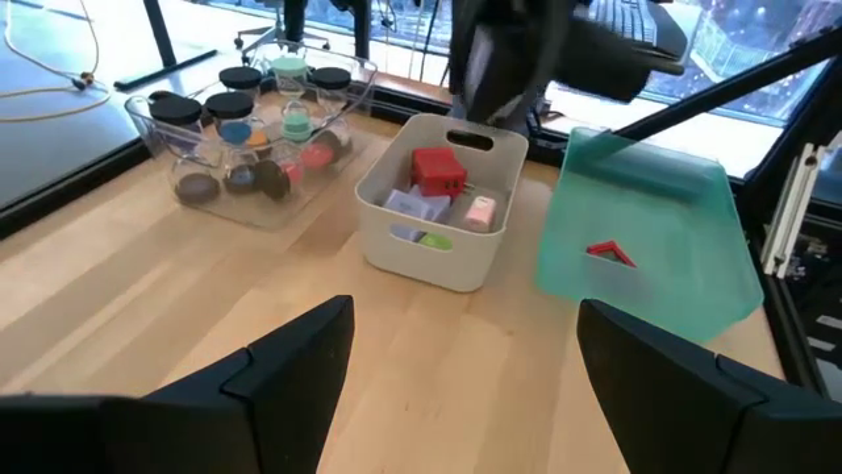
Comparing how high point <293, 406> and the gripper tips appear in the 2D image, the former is lower.
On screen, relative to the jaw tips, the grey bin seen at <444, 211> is higher.
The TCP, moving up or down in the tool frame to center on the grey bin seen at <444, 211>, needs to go 74 mm down.
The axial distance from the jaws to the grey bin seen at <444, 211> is 358 mm.
